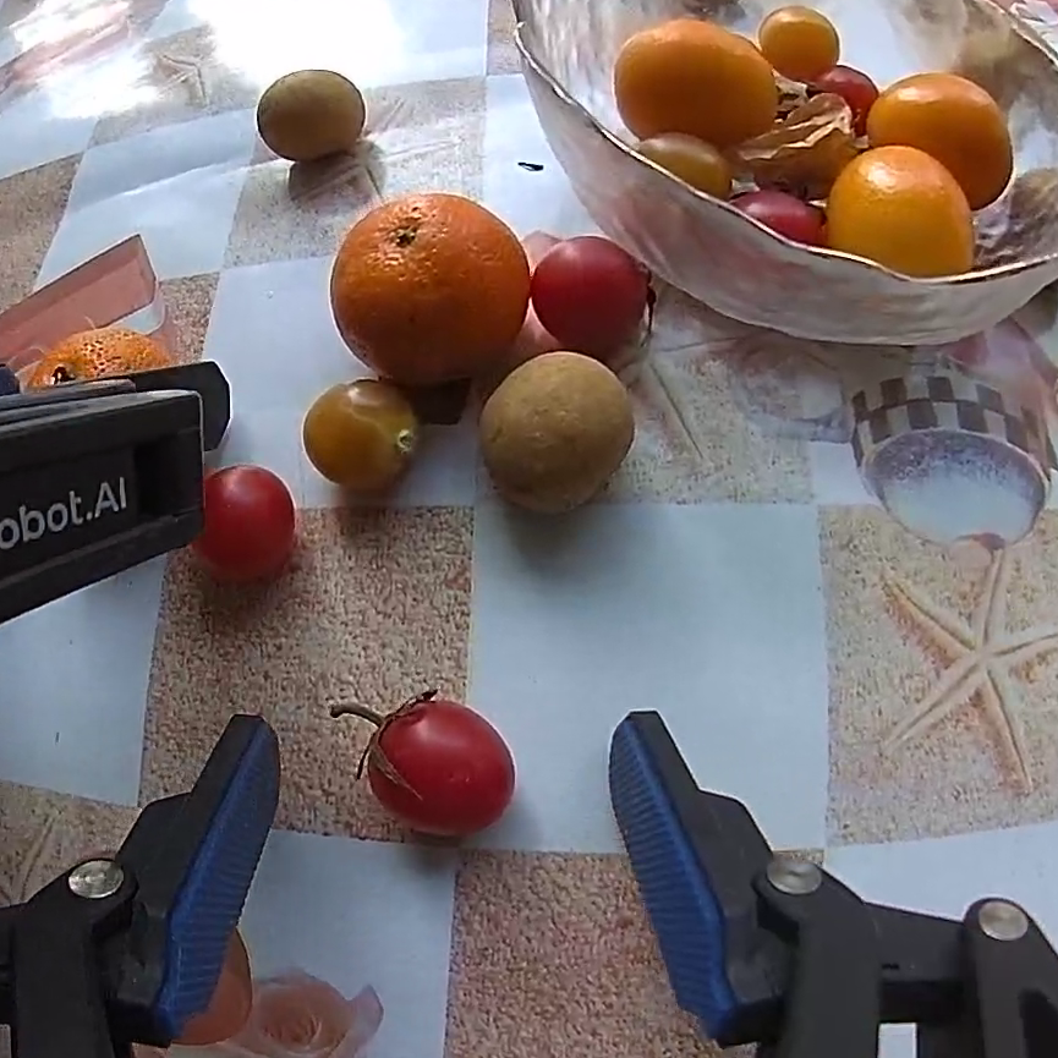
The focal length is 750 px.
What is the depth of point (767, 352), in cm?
14.1
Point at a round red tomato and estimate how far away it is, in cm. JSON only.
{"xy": [246, 538], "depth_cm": 13.3}
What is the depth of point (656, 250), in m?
0.122
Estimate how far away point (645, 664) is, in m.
0.128
